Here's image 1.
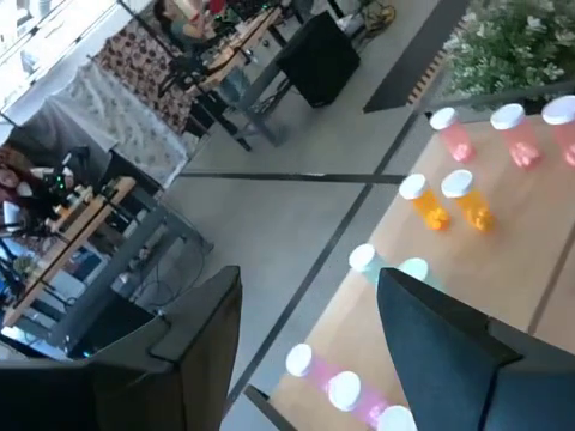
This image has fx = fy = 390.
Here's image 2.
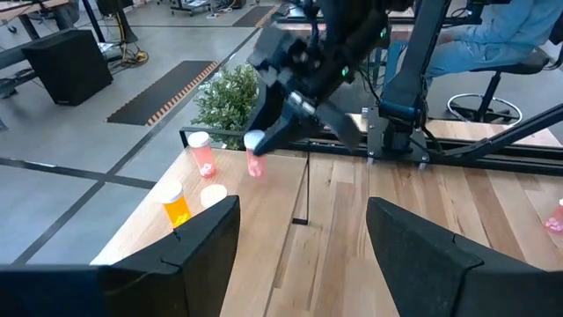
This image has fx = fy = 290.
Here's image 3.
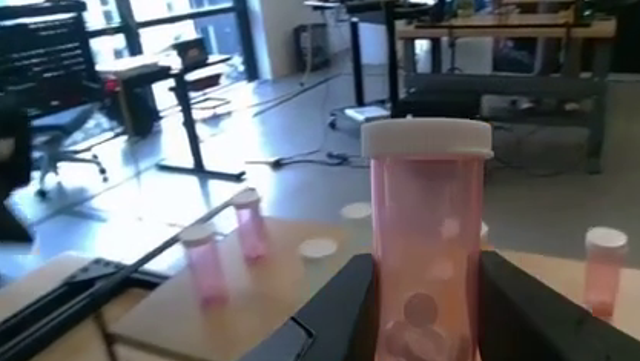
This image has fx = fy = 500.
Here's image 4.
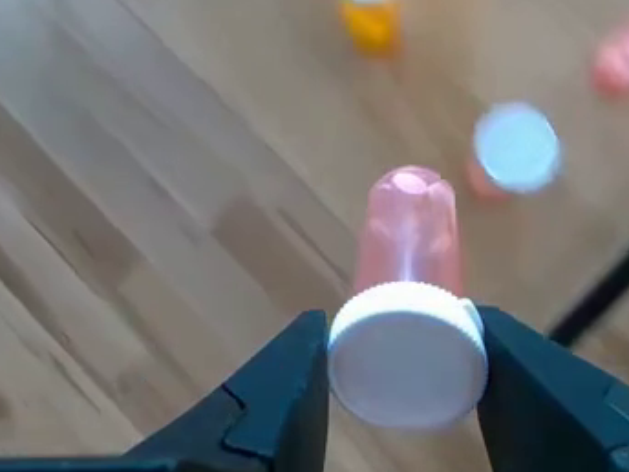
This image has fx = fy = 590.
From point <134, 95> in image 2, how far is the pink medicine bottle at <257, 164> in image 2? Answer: The 3D distance between point <134, 95> in image 2 and the pink medicine bottle at <257, 164> in image 2 comes to 3.00 meters.
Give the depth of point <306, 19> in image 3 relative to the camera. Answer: Seen from the camera, point <306, 19> in image 3 lies at a depth of 5.95 meters.
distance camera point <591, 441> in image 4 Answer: The depth of point <591, 441> in image 4 is 0.06 meters.
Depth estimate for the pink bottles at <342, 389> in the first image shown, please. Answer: The depth of the pink bottles at <342, 389> in the first image shown is 0.28 meters.
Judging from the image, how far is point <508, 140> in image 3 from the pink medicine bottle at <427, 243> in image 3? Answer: The straight-line distance between point <508, 140> in image 3 and the pink medicine bottle at <427, 243> in image 3 is 3.54 meters.
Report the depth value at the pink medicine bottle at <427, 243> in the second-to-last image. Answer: The camera is separated from the pink medicine bottle at <427, 243> in the second-to-last image by 0.09 meters.
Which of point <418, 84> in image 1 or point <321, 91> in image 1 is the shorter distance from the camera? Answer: Of point <418, 84> in image 1 and point <321, 91> in image 1, the camera is closer to point <418, 84> in image 1.
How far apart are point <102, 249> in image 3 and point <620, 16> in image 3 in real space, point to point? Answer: The segment joining point <102, 249> in image 3 and point <620, 16> in image 3 has a length of 4.59 meters.
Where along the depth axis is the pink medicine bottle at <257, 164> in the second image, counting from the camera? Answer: The depth at the pink medicine bottle at <257, 164> in the second image is 0.40 meters.
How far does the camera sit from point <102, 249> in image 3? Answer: Along the camera's viewing axis, point <102, 249> in image 3 is 2.61 meters out.
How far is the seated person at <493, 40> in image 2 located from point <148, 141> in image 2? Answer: A straight line from the seated person at <493, 40> in image 2 to point <148, 141> in image 2 would be 2.28 meters long.
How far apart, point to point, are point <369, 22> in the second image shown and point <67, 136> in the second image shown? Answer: As the crow flies, point <369, 22> in the second image shown to point <67, 136> in the second image shown is 2.81 meters.
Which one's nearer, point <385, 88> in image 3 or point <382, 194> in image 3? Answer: Of the two, point <385, 88> in image 3 and point <382, 194> in image 3, the one nearest the camera is point <382, 194> in image 3.
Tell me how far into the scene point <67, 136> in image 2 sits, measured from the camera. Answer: Measured from the camera, point <67, 136> in image 2 is 2.37 meters away.
